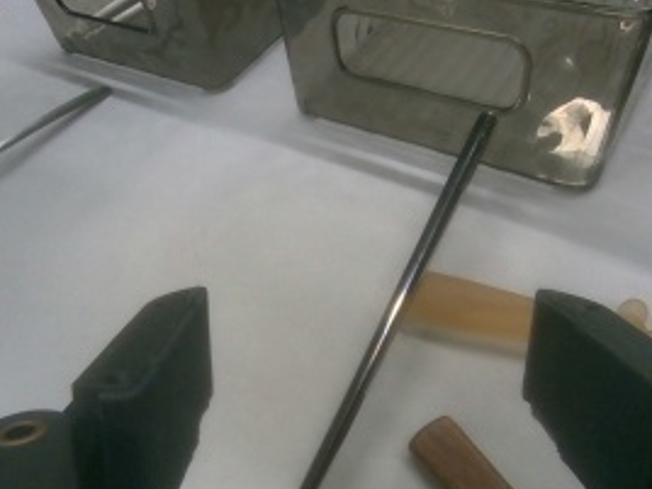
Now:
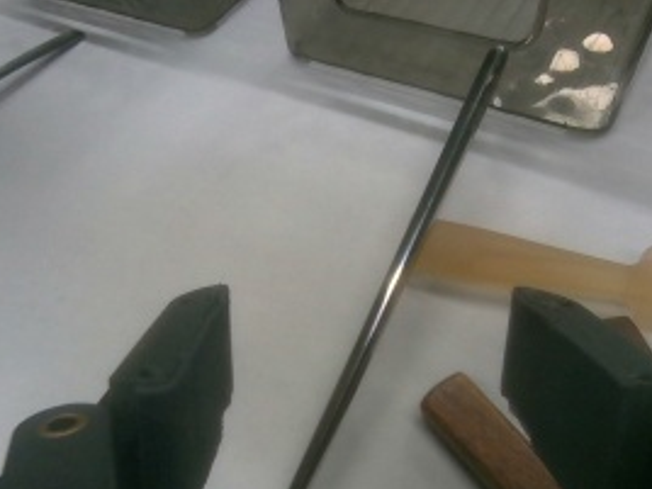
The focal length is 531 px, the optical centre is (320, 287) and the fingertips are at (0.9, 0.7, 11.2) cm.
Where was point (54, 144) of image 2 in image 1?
[81, 192]
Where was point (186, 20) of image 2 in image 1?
[205, 78]
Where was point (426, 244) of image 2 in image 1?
[418, 293]
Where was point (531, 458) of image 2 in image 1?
out of view
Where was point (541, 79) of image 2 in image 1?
[530, 139]
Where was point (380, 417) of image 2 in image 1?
[372, 455]
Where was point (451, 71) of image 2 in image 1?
[446, 131]
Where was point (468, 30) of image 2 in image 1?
[461, 96]
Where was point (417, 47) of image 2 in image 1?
[415, 108]
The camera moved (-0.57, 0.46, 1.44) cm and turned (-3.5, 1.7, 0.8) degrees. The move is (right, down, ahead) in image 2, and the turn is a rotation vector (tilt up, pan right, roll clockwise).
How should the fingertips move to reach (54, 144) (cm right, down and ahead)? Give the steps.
In image 1: (81, 192)
Lens distortion: small, but the point shifts too little to triangulate reliably
Estimated depth ≈ 24.5 cm
Right of the camera = (x - centre x) · depth / focal length = (54 - 320) · 24.5 / 531 = -12.3 cm
Down from the camera = (y - centre y) · depth / focal length = (144 - 287) · 24.5 / 531 = -6.6 cm
Offset = (right, down, depth) - fingertips = (-12.3, -6.6, 24.5) - (0.9, 0.7, 11.2) = (-13.2, -7.3, 13.3) cm
If I closed now, would that point be between the fingertips? no
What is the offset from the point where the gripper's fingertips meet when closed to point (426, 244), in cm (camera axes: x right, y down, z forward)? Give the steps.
In image 1: (418, 293)
Lens distortion: small
With the camera's turn undone = (418, 293) rotated by (3.5, -1.7, -0.8) degrees = (402, 259)
Disparity in x = 402 - 426 = -24 px
Pixels from centre = 402 - 320 = 82 px
Depth = (focal length · move right - pixels from centre · move ahead) / disparity = (531 · (-0.57) - 82 · 1.44) / (-24) = (-302.67 - 118.08) / (-24) = -420.75 / (-24) = 17.5 cm
Right of the camera = (x - centre x) · depth / focal length = (426 - 320) · 17.5 / 531 = 3.5 cm
Down from the camera = (y - centre y) · depth / focal length = (244 - 287) · 17.5 / 531 = -1.4 cm
Offset = (right, down, depth) - fingertips = (3.5, -1.4, 17.5) - (0.9, 0.7, 11.2) = (2.6, -2.1, 6.3) cm
If I closed now, would that point be between the fingertips? no
